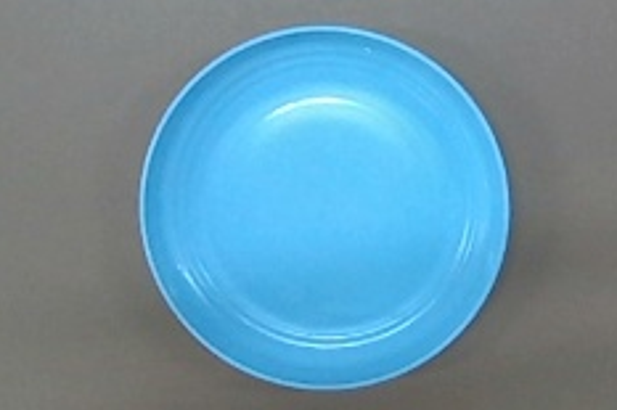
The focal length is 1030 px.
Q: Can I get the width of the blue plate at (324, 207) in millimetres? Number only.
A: 195
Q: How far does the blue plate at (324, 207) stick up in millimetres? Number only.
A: 20
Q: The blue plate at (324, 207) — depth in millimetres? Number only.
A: 566
